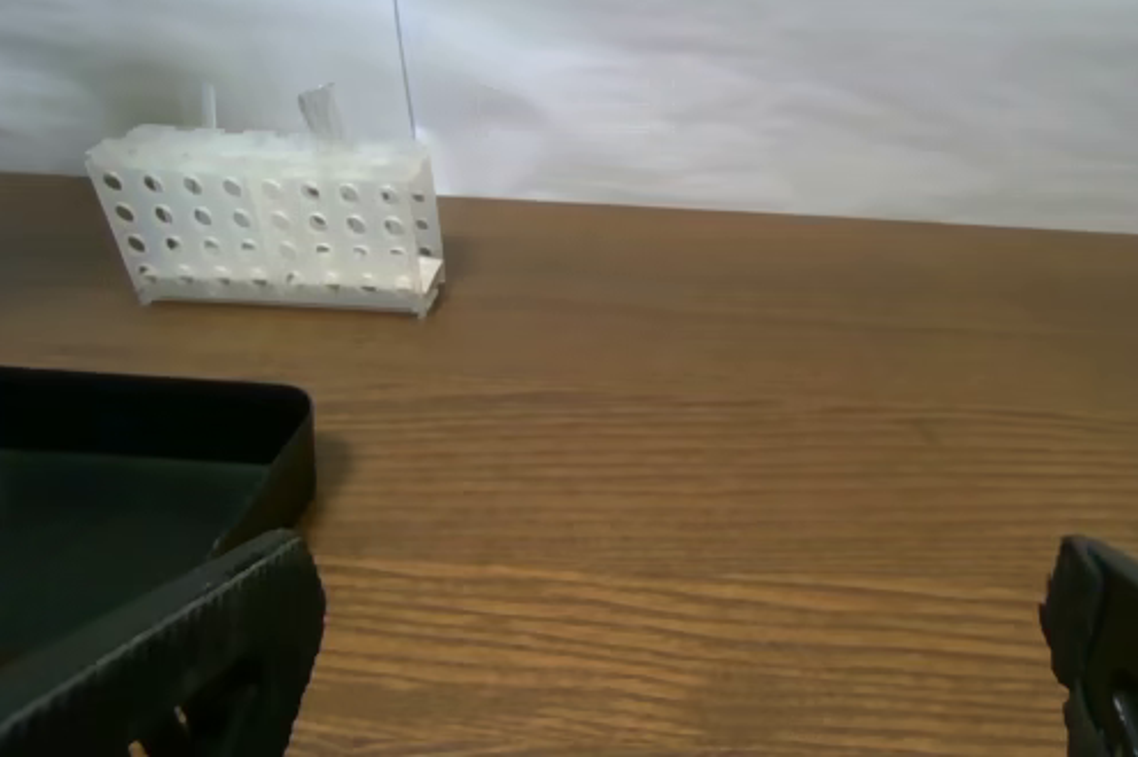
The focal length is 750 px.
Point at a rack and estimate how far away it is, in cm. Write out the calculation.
Pixel: (264, 223)
Edge pixels: (104, 211), (438, 228)
Span in the image = sqrt((438 - 104)^2 + (228 - 211)^2) = 334 px
Actual span: about 18.9 cm
Distance = focal length * actual span / span in the image = 750 * 18.9 / 334 = 42.4 cm
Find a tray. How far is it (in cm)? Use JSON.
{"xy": [108, 494], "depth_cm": 32.5}
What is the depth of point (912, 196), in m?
0.61
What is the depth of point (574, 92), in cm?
57.6
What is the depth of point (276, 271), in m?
0.45
